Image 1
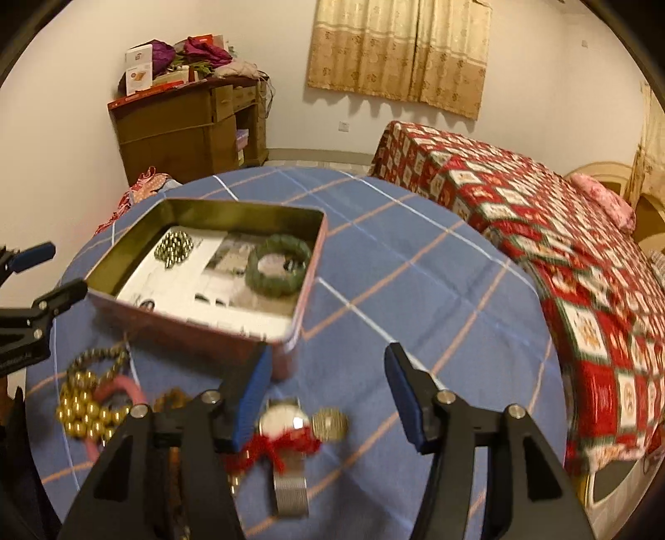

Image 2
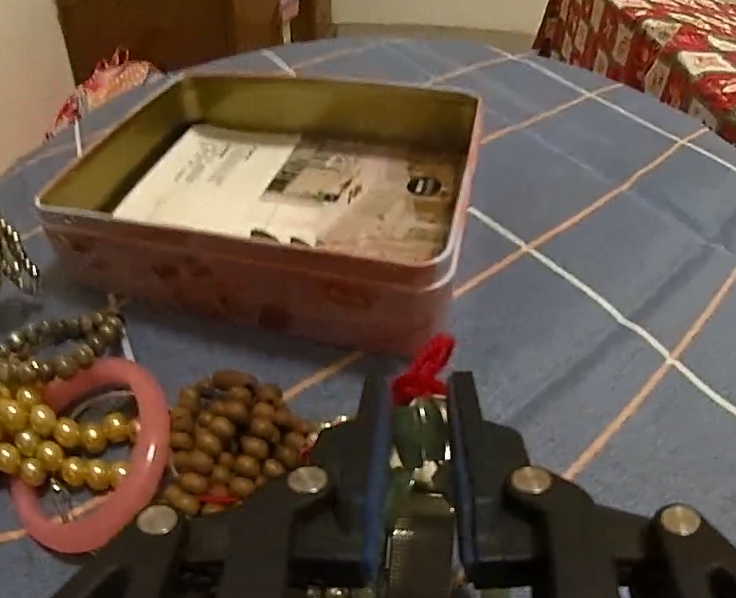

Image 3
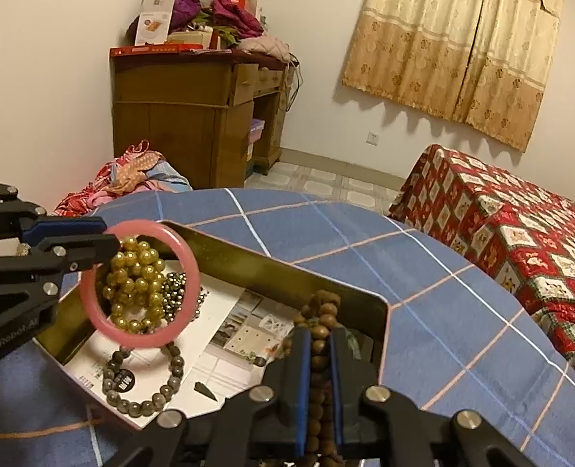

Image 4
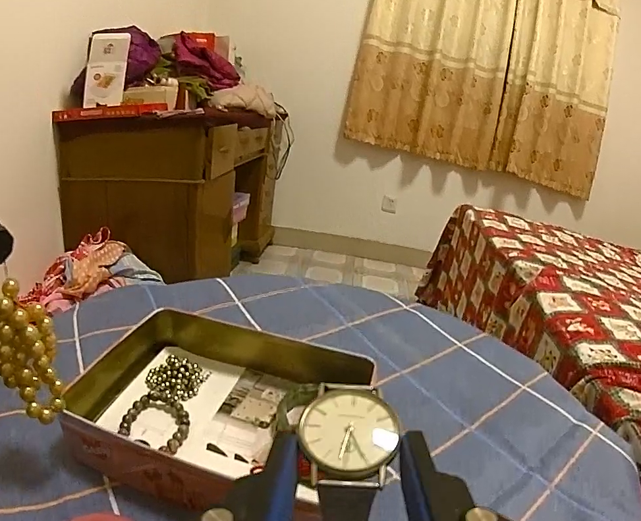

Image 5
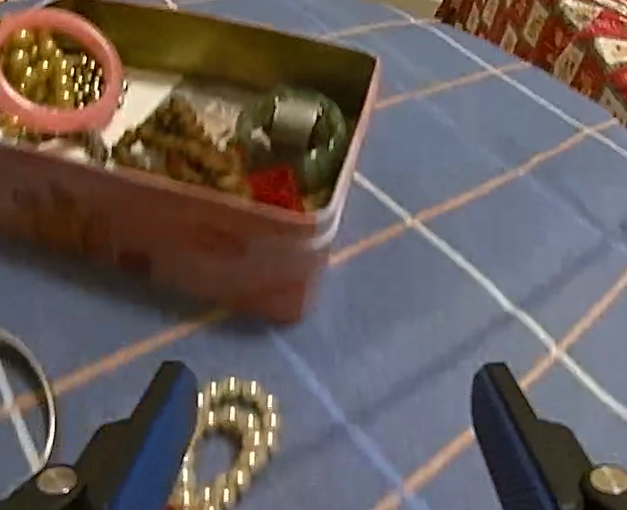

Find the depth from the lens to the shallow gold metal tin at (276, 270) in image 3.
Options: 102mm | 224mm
224mm

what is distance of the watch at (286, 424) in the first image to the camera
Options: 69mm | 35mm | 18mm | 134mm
134mm

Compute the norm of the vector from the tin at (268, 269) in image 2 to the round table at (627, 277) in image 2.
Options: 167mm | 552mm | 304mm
167mm

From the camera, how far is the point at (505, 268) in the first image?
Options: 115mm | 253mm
253mm

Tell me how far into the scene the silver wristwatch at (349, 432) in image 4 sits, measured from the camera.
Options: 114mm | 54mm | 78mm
114mm

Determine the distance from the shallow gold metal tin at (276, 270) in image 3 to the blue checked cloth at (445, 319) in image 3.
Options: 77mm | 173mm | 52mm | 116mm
173mm

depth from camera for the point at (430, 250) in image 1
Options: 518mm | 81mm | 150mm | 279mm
279mm

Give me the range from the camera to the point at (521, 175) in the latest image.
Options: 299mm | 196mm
299mm

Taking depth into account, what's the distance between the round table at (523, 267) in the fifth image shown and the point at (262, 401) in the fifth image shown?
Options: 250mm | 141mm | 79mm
141mm

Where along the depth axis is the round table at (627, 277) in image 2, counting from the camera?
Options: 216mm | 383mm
216mm

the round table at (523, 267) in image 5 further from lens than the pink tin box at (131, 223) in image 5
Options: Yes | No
Yes

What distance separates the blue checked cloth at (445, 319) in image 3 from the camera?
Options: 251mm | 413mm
251mm

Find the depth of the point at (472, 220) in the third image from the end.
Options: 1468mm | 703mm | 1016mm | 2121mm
703mm

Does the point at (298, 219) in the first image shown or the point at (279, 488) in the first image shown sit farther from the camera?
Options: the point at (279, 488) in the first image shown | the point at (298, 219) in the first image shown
the point at (298, 219) in the first image shown

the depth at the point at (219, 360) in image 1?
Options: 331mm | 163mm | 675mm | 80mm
163mm

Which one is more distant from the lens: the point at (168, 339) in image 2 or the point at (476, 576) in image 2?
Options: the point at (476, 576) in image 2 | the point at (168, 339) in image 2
the point at (168, 339) in image 2

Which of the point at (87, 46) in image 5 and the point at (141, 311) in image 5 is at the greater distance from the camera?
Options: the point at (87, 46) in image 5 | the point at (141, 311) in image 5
the point at (87, 46) in image 5

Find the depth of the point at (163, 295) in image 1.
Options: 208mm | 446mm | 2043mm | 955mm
208mm

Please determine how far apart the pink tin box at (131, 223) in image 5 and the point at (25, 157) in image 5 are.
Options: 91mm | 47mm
47mm

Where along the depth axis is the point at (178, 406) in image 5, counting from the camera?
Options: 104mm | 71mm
104mm

